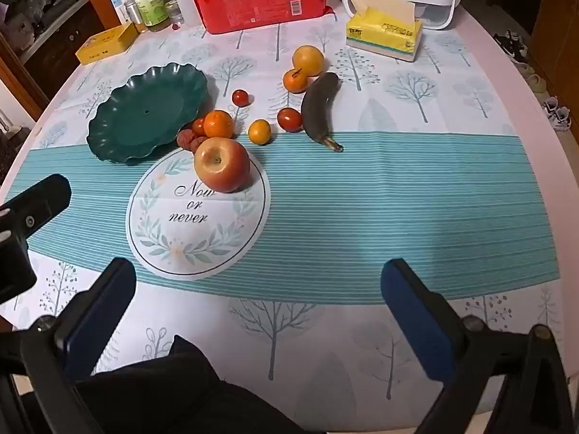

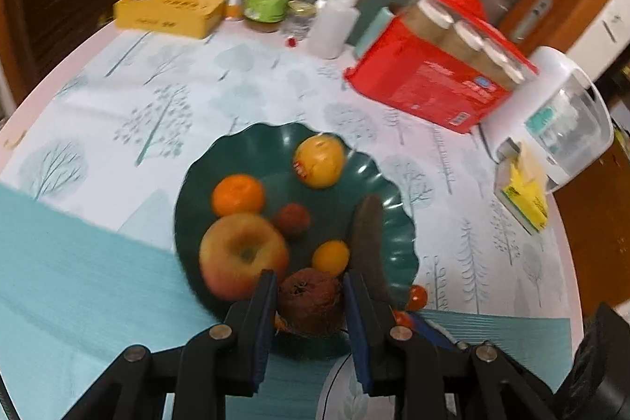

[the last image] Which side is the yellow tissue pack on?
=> left
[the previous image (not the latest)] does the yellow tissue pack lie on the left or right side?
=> right
